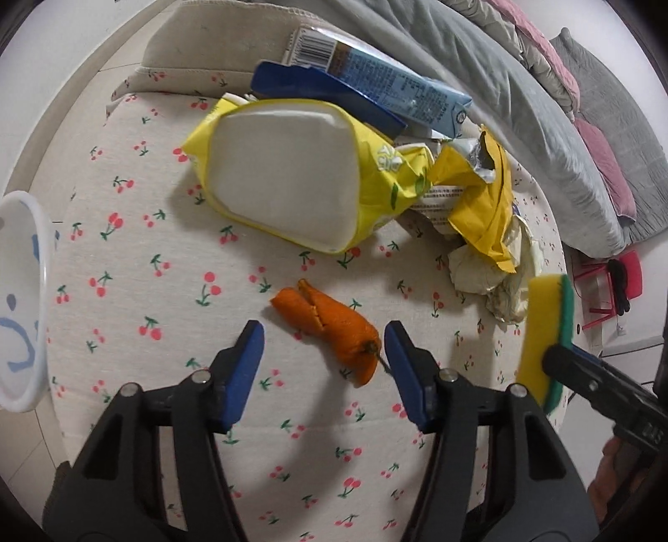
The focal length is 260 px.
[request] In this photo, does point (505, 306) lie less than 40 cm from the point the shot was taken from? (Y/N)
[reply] Y
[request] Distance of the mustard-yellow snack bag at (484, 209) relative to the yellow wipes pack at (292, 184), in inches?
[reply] 4
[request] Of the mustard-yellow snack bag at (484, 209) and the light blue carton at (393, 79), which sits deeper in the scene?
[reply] mustard-yellow snack bag
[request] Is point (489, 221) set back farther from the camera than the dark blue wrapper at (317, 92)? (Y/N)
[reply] Y
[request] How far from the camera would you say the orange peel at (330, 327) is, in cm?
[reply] 13
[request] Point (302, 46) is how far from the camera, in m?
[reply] 0.09
